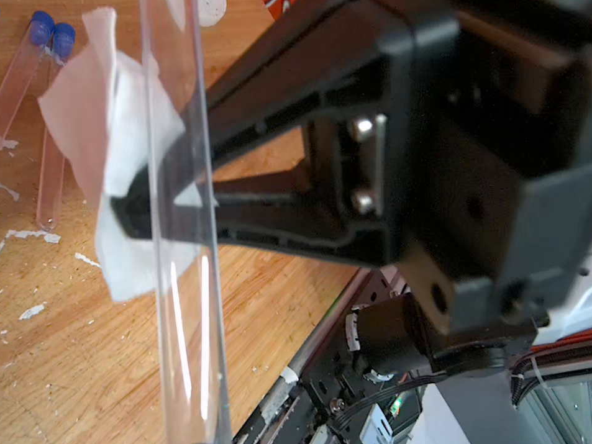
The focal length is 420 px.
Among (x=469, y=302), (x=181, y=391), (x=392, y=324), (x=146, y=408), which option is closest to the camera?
(x=181, y=391)

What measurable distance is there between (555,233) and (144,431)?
0.732ft

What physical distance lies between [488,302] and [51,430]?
0.676ft

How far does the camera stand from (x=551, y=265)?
11.3 centimetres

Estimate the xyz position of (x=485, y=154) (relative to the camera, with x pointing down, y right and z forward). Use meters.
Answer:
(-0.013, 0.039, 0.103)

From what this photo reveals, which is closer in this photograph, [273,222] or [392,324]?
[273,222]

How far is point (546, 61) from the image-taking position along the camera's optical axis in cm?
9.0

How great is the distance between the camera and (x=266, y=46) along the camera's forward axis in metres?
0.117

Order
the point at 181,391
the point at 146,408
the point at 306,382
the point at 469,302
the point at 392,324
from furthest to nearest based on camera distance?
the point at 392,324, the point at 306,382, the point at 146,408, the point at 469,302, the point at 181,391

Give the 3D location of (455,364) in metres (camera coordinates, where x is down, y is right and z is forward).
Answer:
(0.108, 0.121, 0.363)

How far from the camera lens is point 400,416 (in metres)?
0.435

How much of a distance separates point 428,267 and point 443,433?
43.5 centimetres

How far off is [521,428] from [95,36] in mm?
724

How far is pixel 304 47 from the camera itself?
10.9 cm

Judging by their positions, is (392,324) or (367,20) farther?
(392,324)

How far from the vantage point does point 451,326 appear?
0.119 metres

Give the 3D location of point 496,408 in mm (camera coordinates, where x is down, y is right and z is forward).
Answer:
(232, 253, 611)

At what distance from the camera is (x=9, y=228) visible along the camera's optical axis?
215mm

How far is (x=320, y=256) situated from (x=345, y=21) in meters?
0.060

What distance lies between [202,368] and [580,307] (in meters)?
0.314

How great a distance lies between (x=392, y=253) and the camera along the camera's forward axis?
0.424ft

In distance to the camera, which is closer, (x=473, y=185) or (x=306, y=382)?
(x=473, y=185)

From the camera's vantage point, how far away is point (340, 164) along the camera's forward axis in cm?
12.0
